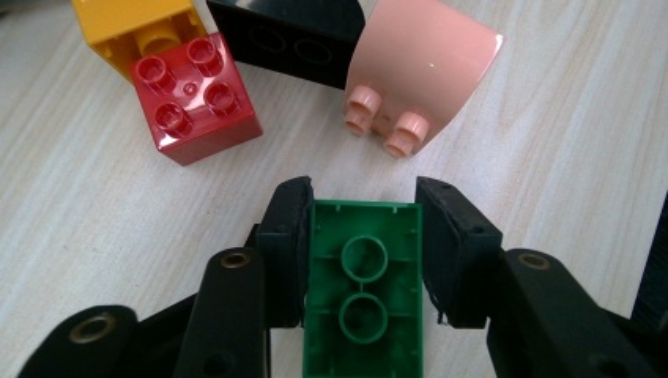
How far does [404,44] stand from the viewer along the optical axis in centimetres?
8.6

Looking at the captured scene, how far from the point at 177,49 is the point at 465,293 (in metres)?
0.11

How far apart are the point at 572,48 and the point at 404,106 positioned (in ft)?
0.30

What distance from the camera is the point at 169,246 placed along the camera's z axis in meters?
0.12

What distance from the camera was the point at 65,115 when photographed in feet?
0.41

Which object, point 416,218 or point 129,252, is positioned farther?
point 129,252

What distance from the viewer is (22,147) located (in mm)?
122

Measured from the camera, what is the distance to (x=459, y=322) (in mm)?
79

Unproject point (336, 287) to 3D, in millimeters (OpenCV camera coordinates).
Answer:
(1, 25, 87)

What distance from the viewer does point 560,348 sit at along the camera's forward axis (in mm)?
48

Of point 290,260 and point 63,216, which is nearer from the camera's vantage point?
point 290,260

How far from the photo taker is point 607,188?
0.418 ft

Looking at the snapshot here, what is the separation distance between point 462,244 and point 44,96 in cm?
15.1

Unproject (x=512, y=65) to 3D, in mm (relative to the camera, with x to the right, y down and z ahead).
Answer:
(71, -49, 134)

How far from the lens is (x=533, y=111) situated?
0.13 meters

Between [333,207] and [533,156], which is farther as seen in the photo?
[533,156]

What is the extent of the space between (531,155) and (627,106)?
0.05m
